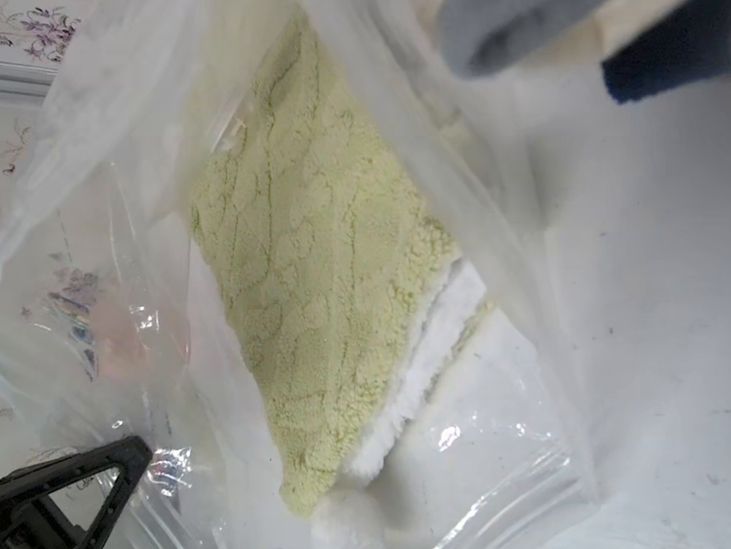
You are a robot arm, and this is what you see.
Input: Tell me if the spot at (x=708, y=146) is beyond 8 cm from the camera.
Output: yes
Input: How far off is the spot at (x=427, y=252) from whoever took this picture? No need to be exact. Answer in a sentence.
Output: The picture puts the spot at (x=427, y=252) at a depth of 22 cm.
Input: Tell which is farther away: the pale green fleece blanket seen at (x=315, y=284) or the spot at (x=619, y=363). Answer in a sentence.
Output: Checking the pale green fleece blanket seen at (x=315, y=284) against the spot at (x=619, y=363), the farther from the camera turns out to be the pale green fleece blanket seen at (x=315, y=284).
